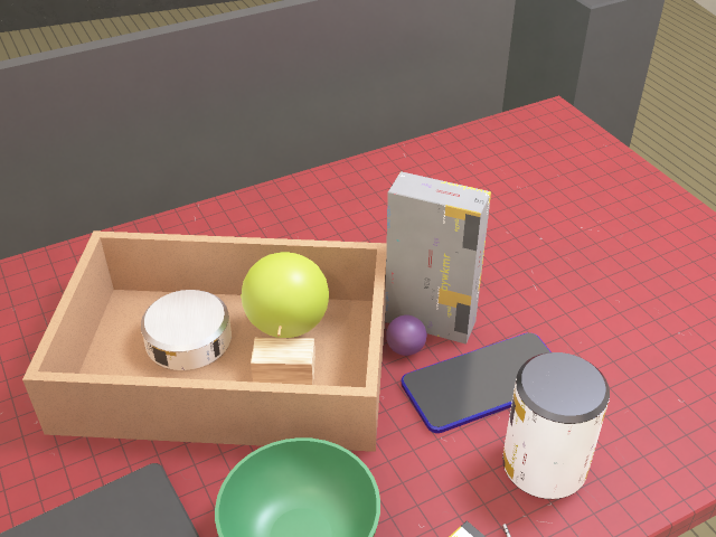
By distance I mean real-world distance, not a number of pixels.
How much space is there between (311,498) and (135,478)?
0.150 m

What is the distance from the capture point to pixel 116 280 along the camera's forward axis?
91.6 centimetres

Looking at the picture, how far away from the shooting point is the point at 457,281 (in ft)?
2.677

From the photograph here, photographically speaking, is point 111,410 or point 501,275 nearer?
point 111,410

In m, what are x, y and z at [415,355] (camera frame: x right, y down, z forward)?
(0.057, 0.086, 0.855)

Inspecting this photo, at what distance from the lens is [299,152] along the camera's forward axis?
1255 mm

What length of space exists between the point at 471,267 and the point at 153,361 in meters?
0.322

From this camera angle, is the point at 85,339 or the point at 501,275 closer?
the point at 85,339

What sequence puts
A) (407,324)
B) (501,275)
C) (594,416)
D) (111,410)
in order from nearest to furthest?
(594,416) → (111,410) → (407,324) → (501,275)

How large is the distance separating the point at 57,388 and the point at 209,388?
132 millimetres

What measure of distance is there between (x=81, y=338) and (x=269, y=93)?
474 mm

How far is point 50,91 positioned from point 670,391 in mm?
766

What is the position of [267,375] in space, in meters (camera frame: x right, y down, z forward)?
(-0.085, 0.101, 0.815)

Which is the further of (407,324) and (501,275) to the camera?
(501,275)

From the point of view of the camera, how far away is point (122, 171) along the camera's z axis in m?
1.137

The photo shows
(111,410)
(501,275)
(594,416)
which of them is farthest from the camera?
(501,275)

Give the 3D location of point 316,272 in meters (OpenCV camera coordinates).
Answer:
(-0.039, 0.004, 0.809)

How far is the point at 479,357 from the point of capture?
0.841 meters

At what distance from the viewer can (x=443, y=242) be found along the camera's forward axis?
31.17 inches

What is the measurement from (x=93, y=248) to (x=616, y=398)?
53.0 centimetres

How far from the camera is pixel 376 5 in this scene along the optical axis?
116.5 cm

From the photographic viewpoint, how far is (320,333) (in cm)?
87.4

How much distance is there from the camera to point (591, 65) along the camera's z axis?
165.4 centimetres
